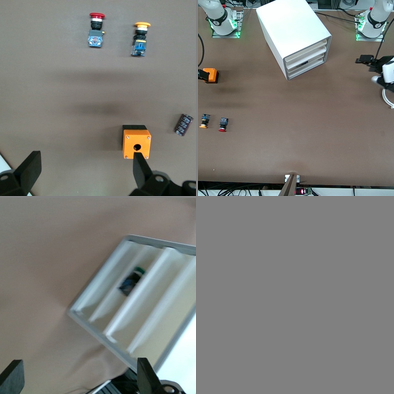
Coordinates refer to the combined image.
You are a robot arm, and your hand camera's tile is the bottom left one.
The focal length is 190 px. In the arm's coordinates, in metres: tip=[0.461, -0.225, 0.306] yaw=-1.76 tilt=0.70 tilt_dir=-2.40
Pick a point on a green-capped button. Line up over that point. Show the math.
Green-capped button: at (131, 279)
Going straight down, the gripper lands at: (2, 263)
Error right in the picture ≈ 0.271 m
Error up in the picture ≈ -0.072 m
Picture right, in the arm's axes = (cos(yaw), sin(yaw)) = (cos(-1.76), sin(-1.76)) = (-0.188, -0.982)
Picture up, in the arm's axes = (-sin(yaw), cos(yaw)) = (0.982, -0.188)
Move = error right × picture right + error up × picture up = 0.271 × (-0.188, -0.982) + (-0.072) × (0.982, -0.188) = (-0.122, -0.253) m
New position = tip + move = (0.461, -0.225) + (-0.122, -0.253) = (0.339, -0.478) m
Distance to move = √((-0.122)² + (-0.253)²) = 0.281 m
Lined up to begin with (within 0.02 m)? 0.281 ≥ 0.02, so no
